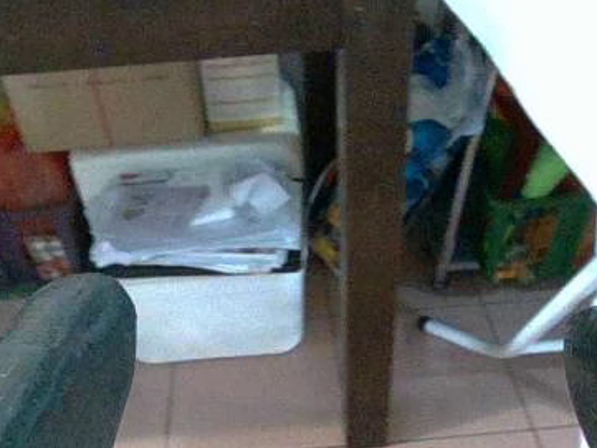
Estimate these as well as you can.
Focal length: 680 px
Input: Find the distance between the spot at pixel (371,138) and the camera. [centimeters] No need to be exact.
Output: 67 centimetres
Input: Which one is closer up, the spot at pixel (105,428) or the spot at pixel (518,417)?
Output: the spot at pixel (105,428)
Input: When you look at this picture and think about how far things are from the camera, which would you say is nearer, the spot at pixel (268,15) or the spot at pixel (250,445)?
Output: the spot at pixel (268,15)
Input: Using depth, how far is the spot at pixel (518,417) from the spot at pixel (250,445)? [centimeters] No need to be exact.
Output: 41 centimetres
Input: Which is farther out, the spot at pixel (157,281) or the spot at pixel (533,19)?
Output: the spot at pixel (157,281)
